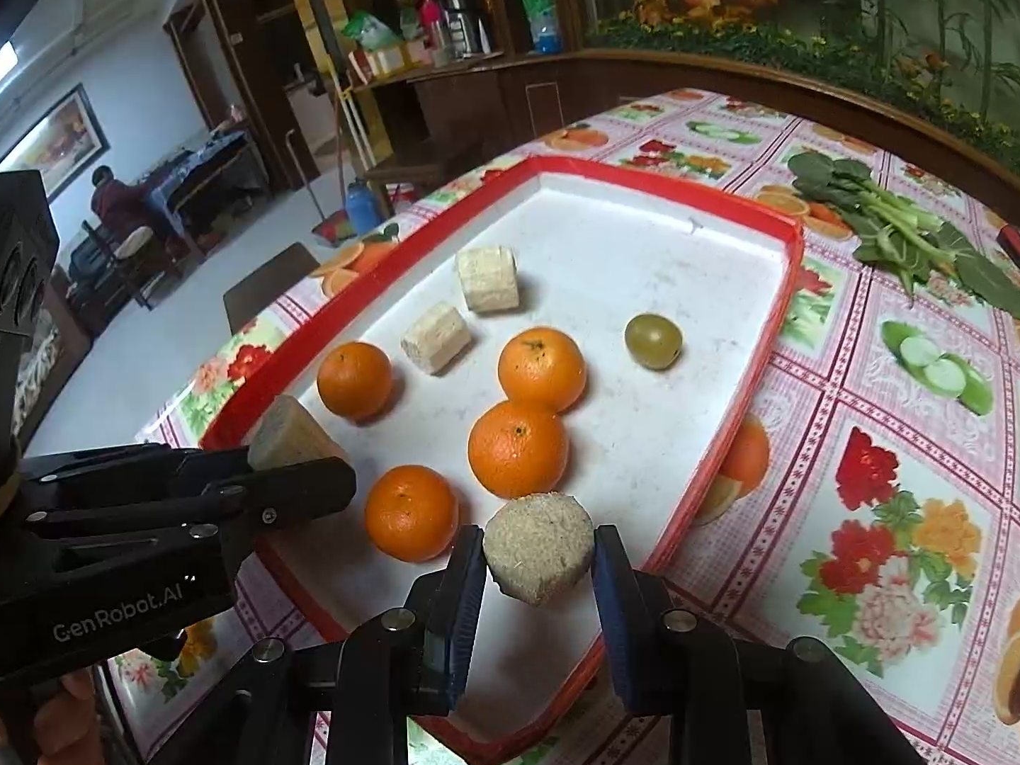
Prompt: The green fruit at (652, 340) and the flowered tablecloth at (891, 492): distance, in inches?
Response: 4.9 inches.

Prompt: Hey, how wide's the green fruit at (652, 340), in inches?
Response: 1.0 inches.

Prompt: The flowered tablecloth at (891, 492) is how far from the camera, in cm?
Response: 13.4 centimetres.

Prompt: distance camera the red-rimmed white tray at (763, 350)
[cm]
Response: 15.2 centimetres.

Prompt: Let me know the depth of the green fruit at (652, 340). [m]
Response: 0.175 metres.

